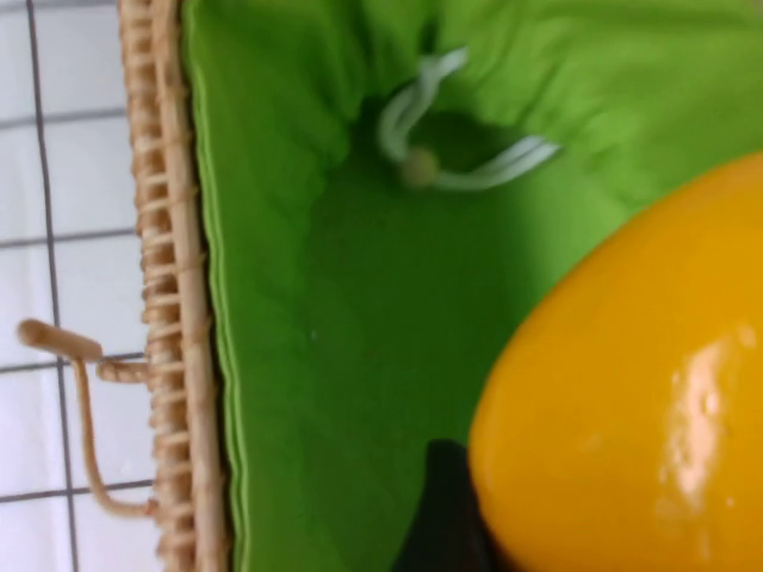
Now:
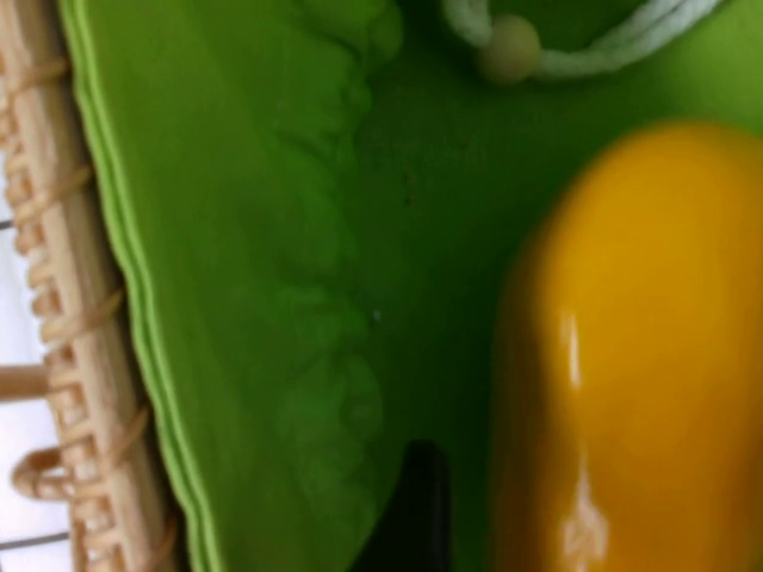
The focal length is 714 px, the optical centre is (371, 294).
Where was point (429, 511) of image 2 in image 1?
on the gripper
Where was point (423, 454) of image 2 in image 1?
on the gripper
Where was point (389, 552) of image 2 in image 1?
on the gripper
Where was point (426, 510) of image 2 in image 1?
on the gripper
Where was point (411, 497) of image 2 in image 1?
on the gripper
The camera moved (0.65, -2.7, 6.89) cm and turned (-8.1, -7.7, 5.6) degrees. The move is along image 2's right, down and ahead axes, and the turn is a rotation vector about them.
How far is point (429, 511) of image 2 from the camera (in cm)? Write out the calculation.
In image 1: it moves with the camera, so can't triangulate
Depth ~ 9.5 cm
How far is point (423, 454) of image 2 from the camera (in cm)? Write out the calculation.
In image 1: it moves with the camera, so can't triangulate
Depth ~ 11.4 cm
